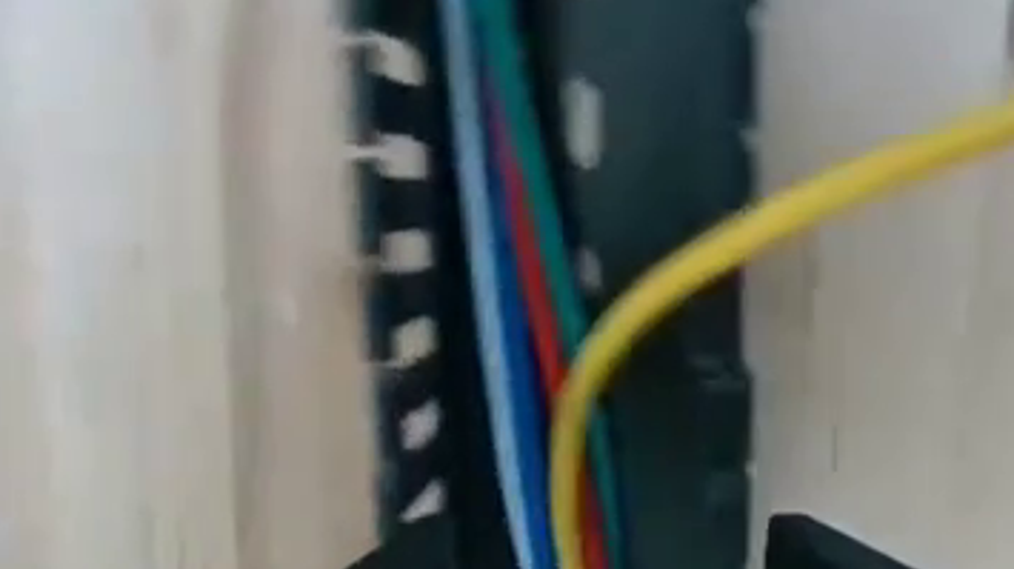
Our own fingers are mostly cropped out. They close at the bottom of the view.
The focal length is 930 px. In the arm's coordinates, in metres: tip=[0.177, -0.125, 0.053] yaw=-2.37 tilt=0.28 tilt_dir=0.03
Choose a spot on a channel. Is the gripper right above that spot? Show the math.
Channel: pixel (681, 221)
Spot straight below the gripper: (620, 476)
Offset right in the image: about 0.008 m
Offset up in the image: about 0.041 m
Image right, in the arm's axes = (cos(yaw), sin(yaw)) = (cos(-2.37), sin(-2.37)) = (-0.717, -0.697)
Image up, in the arm's axes = (-sin(yaw), cos(yaw)) = (0.697, -0.717)
Move = offset right * image right + offset up * image up = 0.008 * (-0.717, -0.697) + 0.041 * (0.697, -0.717) = (0.023, -0.035) m
Target = tip + move = (0.177, -0.125) + (0.023, -0.035) = (0.200, -0.160) m
Distance to move = sqrt(0.023^2 + (-0.035)^2) = 0.042 m
Lined up (within 0.02 m)? 0.042 >= 0.02, so no
